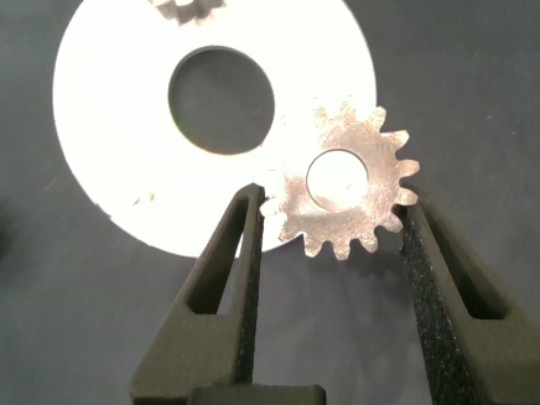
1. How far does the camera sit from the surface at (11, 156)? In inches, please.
Around 7.3 in.
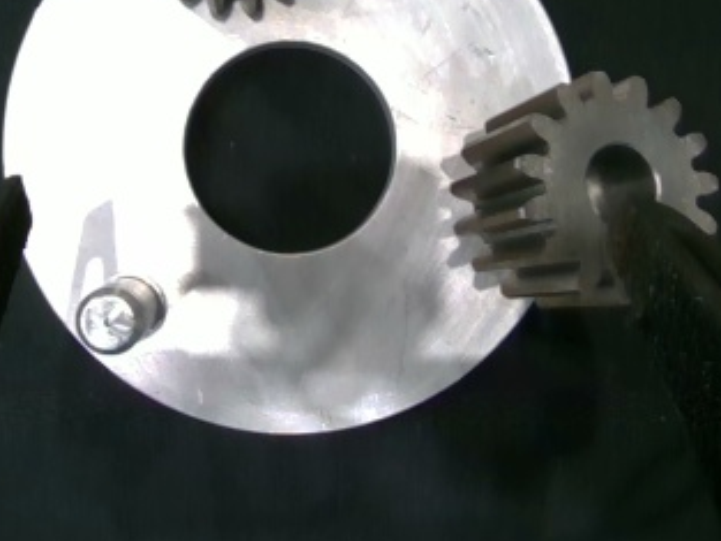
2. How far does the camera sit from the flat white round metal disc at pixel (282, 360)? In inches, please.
Around 7.0 in.
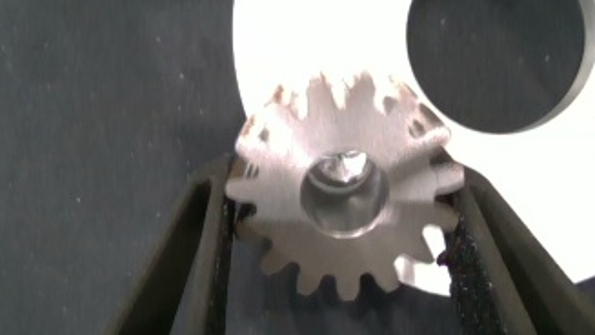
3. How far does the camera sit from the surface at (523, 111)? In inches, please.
Around 6.3 in.
